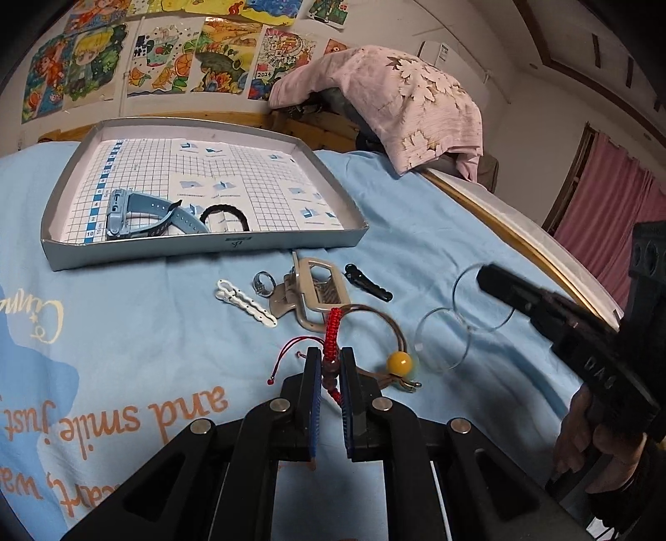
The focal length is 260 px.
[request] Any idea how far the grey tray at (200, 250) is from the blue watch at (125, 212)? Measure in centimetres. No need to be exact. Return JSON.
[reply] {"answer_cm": 8}
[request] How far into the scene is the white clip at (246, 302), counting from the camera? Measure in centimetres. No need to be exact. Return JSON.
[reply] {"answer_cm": 19}
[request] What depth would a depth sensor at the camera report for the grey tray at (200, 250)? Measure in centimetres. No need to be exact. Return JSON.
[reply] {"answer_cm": 20}
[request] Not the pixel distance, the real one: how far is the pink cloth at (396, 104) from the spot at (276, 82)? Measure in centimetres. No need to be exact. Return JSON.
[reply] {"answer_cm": 64}
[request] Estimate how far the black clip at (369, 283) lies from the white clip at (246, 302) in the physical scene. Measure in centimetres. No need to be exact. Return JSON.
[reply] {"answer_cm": 11}
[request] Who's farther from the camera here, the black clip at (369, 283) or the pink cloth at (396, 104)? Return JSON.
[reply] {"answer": "pink cloth"}
